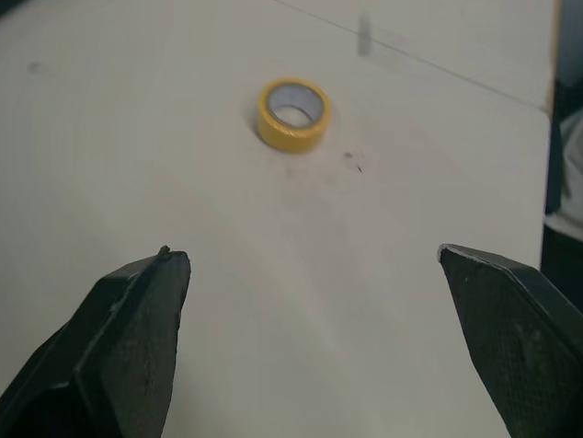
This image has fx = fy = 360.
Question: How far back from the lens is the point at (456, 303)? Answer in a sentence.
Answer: The depth is 9.3 cm.

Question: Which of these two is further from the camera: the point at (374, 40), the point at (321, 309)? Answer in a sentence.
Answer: The point at (374, 40) lies farther out.

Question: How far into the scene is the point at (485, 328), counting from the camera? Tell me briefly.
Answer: About 7.8 cm.

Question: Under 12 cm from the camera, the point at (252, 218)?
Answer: No.

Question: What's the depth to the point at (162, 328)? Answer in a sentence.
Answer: Its depth is about 7.7 cm.

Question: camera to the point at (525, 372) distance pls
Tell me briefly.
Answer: Roughly 6.5 cm from the viewpoint.

